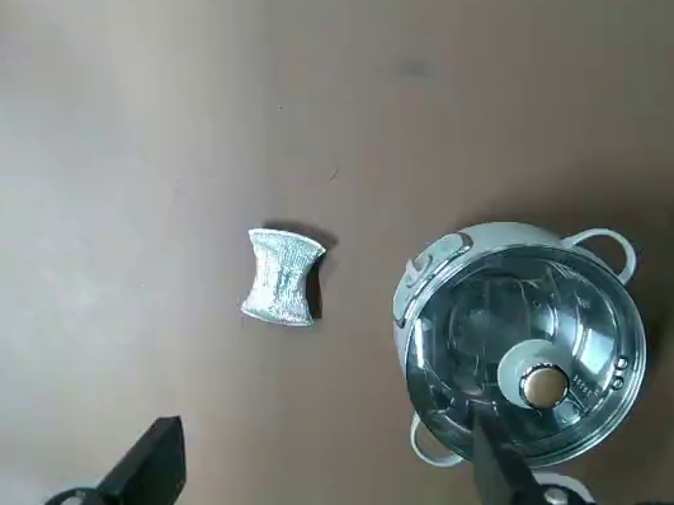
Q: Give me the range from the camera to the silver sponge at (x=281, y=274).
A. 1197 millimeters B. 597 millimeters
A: B
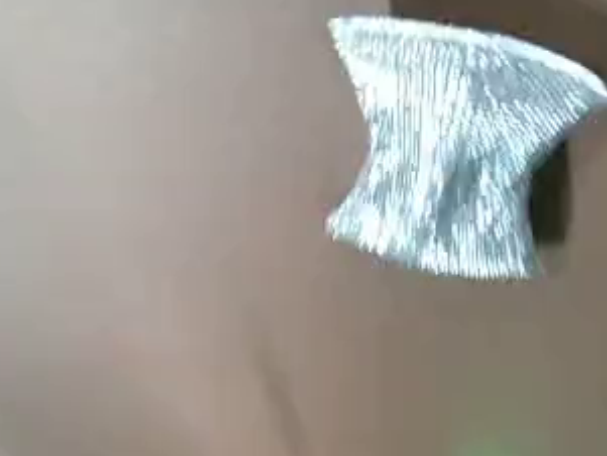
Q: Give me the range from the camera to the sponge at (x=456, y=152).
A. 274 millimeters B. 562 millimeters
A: A
